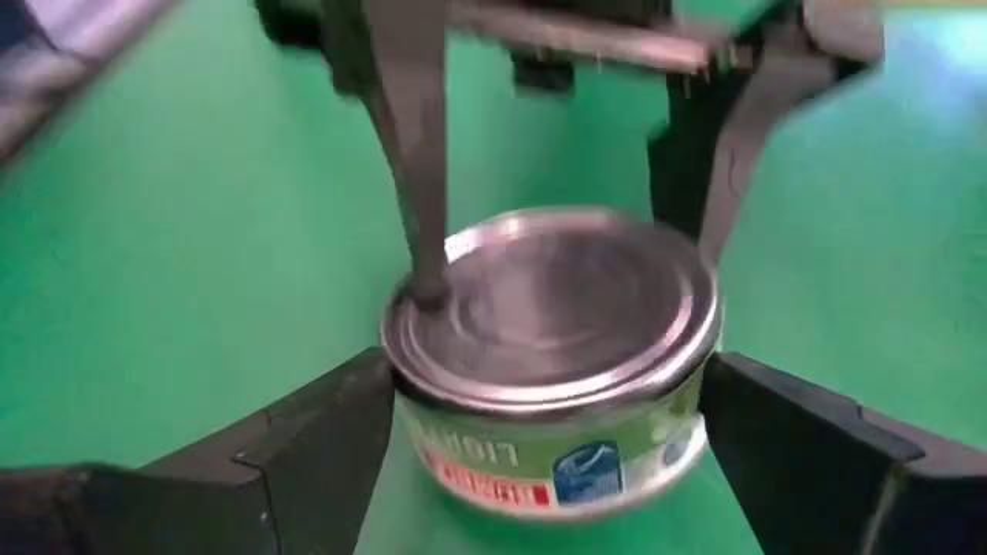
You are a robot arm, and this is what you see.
<question>distance left right from fingers to the pull-tab lid at (574, 326) in centimetres?</question>
<answer>right: 0.8 centimetres</answer>
<question>sideways move needed to align with the gold-lidded tin at (549, 369) in centimetres?</question>
<answer>right: 0.1 centimetres</answer>
<question>By how much should the gripper move forward to bring its tips level with the pull-tab lid at (574, 326) in centimetres?</question>
<answer>1.8 centimetres</answer>
